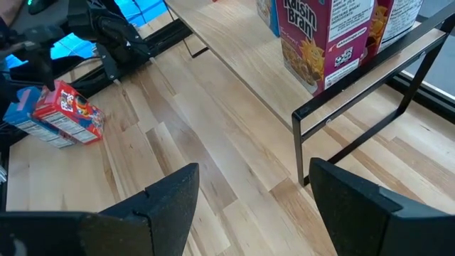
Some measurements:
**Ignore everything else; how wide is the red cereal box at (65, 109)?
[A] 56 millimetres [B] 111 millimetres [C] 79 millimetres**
C

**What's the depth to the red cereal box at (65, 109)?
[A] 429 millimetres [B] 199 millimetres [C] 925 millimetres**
A

